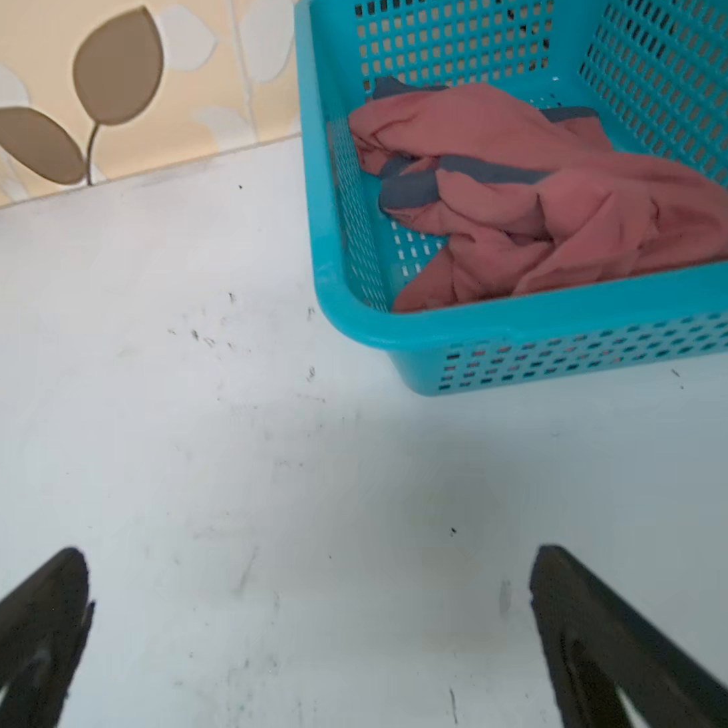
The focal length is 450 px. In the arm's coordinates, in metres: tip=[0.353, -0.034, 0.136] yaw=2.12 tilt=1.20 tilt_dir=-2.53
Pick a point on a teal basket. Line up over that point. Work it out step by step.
Teal basket: pixel (588, 317)
Spot straight below the gripper: (350, 656)
Gap right in the image ≈ 0.093 m
Gap up in the image ≈ 0.072 m
Image right, in the arm's axes = (cos(yaw), sin(yaw)) = (cos(2.12), sin(2.12)) = (-0.522, 0.853)
Image up, in the arm's axes = (-sin(yaw), cos(yaw)) = (-0.853, -0.522)
Move = gap right · image right + gap up · image up = 0.093 · (-0.522, 0.853) + 0.072 · (-0.853, -0.522) = (-0.110, 0.042) m
Goal = tip + move = (0.353, -0.034) + (-0.110, 0.042) = (0.243, 0.008) m
Length of the move = √((-0.110)² + 0.042²) = 0.118 m
Already lined up (within 0.02 m)? 0.118 ≥ 0.02, so no
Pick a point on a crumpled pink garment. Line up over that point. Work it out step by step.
Crumpled pink garment: pixel (555, 207)
Spot straight below the gripper: (350, 656)
Gap right in the image ≈ 0.123 m
Gap up in the image ≈ 0.163 m
Image right, in the arm's axes = (cos(yaw), sin(yaw)) = (cos(2.12), sin(2.12)) = (-0.522, 0.853)
Image up, in the arm's axes = (-sin(yaw), cos(yaw)) = (-0.853, -0.522)
Move = gap right · image right + gap up · image up = 0.123 · (-0.522, 0.853) + 0.163 · (-0.853, -0.522) = (-0.203, 0.020) m
Goal = tip + move = (0.353, -0.034) + (-0.203, 0.020) = (0.150, -0.014) m
Length of the move = √((-0.203)² + 0.020²) = 0.204 m
Already lined up (within 0.02 m)? 0.204 ≥ 0.02, so no
